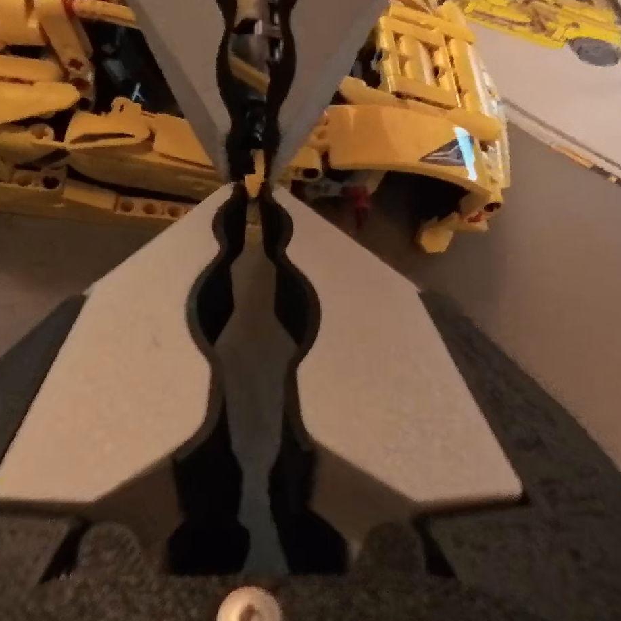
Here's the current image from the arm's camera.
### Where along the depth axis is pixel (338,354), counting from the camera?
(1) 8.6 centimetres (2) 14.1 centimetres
1

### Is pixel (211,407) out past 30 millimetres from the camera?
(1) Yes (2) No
1

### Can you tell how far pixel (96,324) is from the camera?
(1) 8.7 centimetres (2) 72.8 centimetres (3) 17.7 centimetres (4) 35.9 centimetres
1

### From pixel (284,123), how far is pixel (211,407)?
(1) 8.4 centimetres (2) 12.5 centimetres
1

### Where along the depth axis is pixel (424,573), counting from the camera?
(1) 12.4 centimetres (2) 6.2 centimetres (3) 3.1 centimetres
2

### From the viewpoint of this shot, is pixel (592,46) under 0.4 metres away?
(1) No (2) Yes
2

